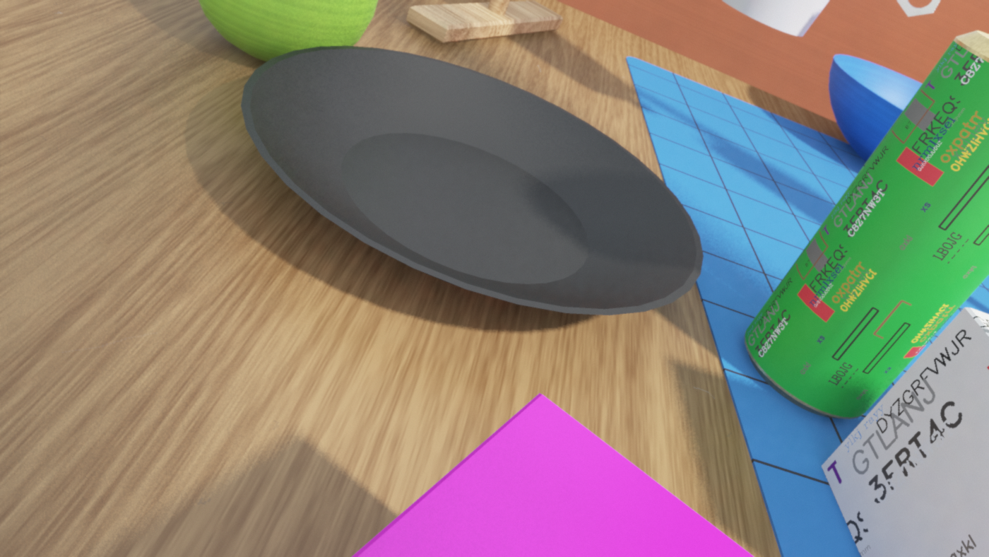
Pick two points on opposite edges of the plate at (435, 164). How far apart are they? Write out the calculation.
True size ≈ 18.0 cm
Edge pixels: (245, 84), (698, 276)
Size in the image = √((698 - 245)² + (276 - 84)²) = 492 px
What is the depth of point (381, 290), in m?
0.249
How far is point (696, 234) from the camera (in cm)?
31.5
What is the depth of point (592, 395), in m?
0.245
